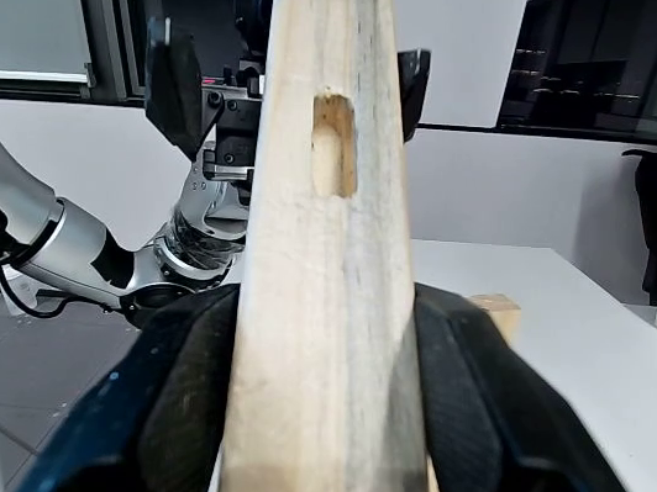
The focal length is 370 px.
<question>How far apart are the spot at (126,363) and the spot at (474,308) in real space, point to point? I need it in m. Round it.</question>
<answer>I'd say 0.06 m.</answer>
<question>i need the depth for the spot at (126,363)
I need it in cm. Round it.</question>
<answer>Looks like 6 cm.</answer>
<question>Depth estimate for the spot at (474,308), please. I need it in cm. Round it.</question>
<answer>I'd estimate 7 cm.</answer>
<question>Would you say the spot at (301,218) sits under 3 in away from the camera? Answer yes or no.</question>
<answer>No.</answer>
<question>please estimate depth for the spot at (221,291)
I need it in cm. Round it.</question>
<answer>About 9 cm from the camera.</answer>
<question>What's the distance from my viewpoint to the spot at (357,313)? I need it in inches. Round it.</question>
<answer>Its depth is about 3 in.</answer>
